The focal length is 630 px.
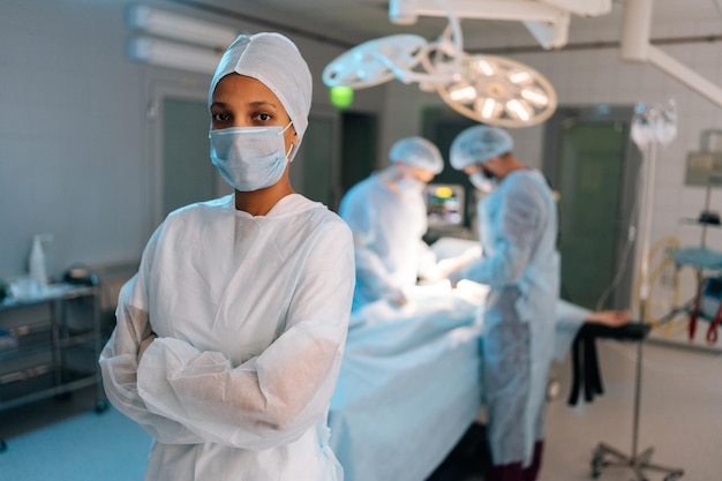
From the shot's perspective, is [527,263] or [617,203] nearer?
[527,263]

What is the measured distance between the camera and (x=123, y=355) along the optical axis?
2.95ft

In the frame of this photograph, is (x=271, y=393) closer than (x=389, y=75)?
Yes

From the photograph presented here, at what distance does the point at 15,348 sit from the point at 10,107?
524 millimetres

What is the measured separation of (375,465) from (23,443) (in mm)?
1132

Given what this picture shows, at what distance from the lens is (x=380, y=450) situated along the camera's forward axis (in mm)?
1886

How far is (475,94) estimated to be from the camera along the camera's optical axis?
2.55 meters

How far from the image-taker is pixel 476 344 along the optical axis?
2.63 m

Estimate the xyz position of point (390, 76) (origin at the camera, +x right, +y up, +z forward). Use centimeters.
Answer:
(11, 61, 235)

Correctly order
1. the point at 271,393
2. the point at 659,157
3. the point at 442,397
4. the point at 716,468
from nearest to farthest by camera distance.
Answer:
the point at 271,393 < the point at 716,468 < the point at 442,397 < the point at 659,157

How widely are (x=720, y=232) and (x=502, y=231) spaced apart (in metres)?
2.93

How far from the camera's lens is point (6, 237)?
3.43ft

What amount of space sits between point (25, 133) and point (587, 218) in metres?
4.66

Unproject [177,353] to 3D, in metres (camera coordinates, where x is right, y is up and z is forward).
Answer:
(-0.24, -0.15, 0.84)

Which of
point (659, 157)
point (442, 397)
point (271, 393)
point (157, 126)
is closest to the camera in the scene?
point (271, 393)

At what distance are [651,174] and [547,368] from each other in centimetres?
92

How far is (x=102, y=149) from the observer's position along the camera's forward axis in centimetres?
285

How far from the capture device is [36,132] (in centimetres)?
106

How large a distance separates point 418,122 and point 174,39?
276 centimetres

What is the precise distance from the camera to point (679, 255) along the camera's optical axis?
263 cm

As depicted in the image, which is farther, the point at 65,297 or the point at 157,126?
the point at 157,126

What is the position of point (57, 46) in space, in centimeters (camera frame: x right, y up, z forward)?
(-61, 39, 127)

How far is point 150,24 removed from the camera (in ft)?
10.0
